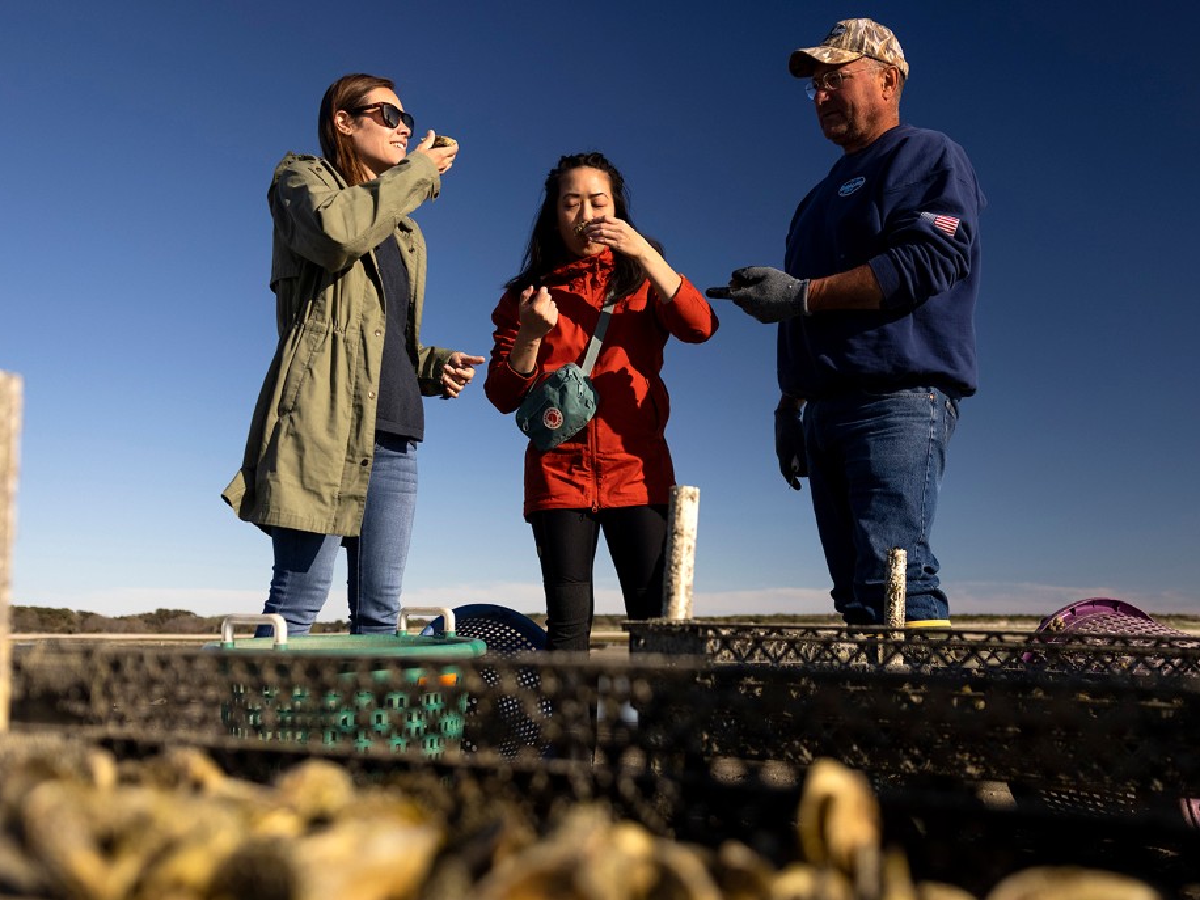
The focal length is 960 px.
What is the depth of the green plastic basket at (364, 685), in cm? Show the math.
Opposite edges: (204, 647), (486, 647)
Actual size ≈ 35.8 cm
Size in the image = 486 - 204 = 282 px
Depth = focal length * actual size / size in the image = 960 * 35.8 / 282 = 121.9 cm
